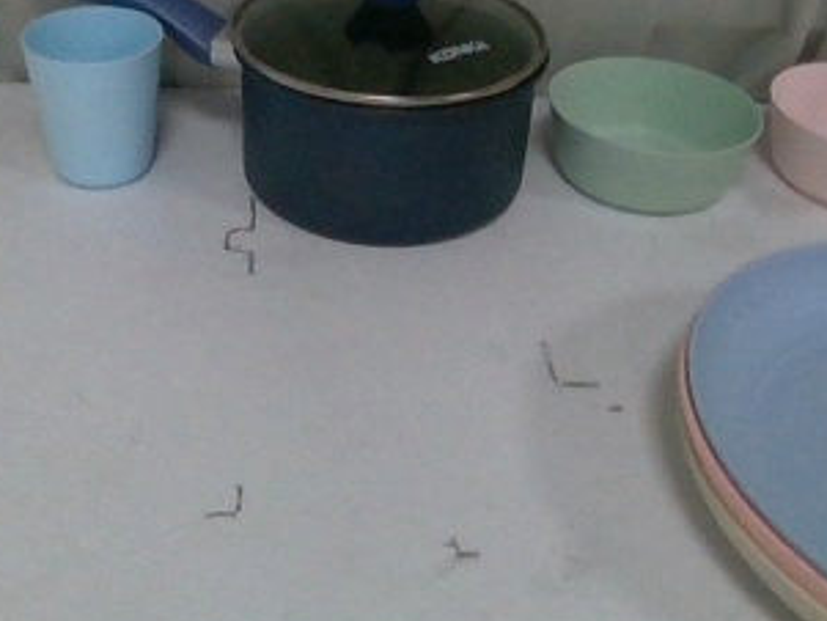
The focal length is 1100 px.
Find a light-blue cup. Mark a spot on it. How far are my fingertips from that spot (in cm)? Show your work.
Where the fingertips would meet: at (384, 398), depth ≈ 10.2 cm
Light-blue cup: at (89, 53), depth ≈ 63.0 cm
Ahead = object depth - fingertip depth = 63.0 - 10.2 = 52.8 cm
Right of the fingertips ≈ -12.3 cm
Down from the fingertips ≈ -8.6 cm
Distance = √(ahead² + right² + down²) = √(52.8² + (-12.3)² + (-8.6)²) = 54.9 cm
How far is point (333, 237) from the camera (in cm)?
58.3
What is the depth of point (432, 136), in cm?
53.6
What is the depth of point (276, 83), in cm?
54.7
